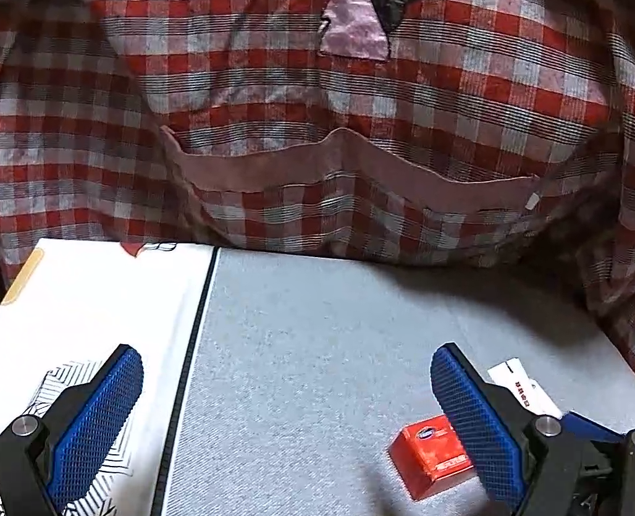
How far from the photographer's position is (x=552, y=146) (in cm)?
20.4

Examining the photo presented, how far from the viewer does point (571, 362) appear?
263 millimetres

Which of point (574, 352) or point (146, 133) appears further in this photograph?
point (146, 133)

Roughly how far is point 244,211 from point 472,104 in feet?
0.620

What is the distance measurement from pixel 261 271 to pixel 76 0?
11.40 inches

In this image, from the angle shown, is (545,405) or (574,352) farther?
(574,352)

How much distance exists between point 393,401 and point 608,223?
8.57 inches

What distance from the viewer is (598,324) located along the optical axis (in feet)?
0.989

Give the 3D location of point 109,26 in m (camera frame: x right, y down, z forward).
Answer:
(-0.158, -0.178, 0.220)

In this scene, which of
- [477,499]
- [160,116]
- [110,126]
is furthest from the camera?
[110,126]

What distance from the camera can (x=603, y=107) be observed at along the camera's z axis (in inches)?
6.88

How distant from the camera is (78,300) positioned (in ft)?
0.695

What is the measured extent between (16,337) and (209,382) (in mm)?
123

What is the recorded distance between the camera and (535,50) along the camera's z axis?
189 millimetres

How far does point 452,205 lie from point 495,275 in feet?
0.486

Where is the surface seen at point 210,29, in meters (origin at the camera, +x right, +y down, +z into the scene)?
(-0.081, -0.179, 0.252)

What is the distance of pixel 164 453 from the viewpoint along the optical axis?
0.500ft

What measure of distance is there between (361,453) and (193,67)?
28.8 centimetres

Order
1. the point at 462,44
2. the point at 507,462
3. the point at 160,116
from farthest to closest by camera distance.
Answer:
the point at 160,116 > the point at 462,44 > the point at 507,462

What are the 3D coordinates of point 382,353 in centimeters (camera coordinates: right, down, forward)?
(4.4, 6.4, 24.7)

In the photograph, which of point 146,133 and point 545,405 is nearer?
point 545,405

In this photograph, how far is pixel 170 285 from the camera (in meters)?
0.259

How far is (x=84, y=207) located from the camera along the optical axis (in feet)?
1.100
